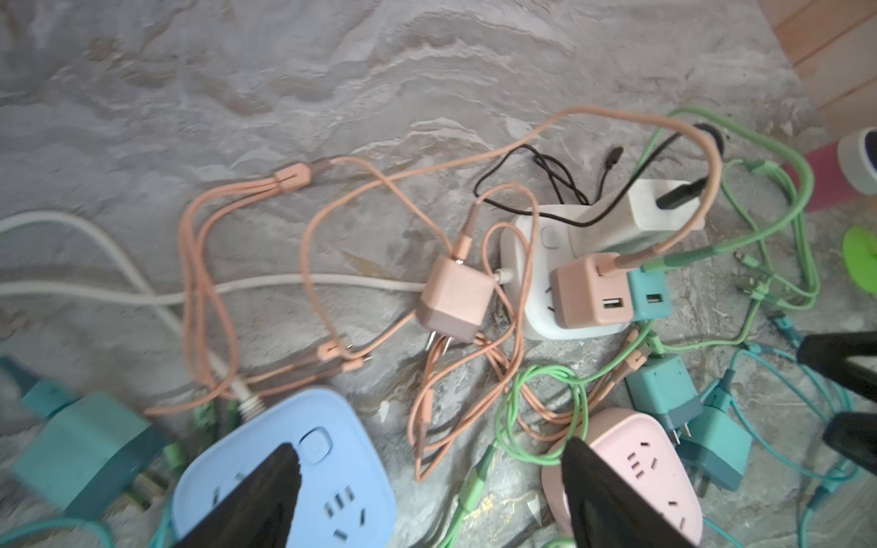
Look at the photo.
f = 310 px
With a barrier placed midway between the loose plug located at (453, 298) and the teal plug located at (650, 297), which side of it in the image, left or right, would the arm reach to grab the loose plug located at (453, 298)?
Left
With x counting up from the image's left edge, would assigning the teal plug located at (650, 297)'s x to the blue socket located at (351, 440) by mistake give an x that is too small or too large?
Too large
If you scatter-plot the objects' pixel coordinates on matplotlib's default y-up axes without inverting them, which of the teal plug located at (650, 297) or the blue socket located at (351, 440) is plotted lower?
The teal plug
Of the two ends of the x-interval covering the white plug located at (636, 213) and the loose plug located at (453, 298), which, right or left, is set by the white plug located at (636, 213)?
Right
